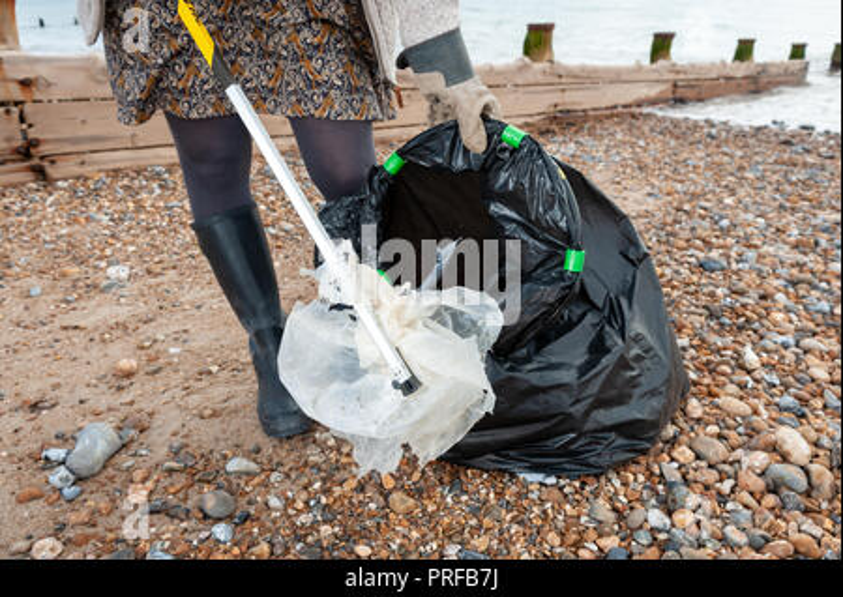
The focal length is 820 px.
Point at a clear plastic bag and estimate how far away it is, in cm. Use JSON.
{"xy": [362, 371], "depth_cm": 116.8}
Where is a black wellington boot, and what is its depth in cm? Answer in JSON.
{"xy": [253, 307], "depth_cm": 137.5}
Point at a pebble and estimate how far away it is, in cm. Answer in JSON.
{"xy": [92, 450], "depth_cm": 132.3}
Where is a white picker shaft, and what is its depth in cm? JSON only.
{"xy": [315, 227], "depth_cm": 107.2}
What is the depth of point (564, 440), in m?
1.286
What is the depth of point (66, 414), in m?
1.451
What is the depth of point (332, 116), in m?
1.166
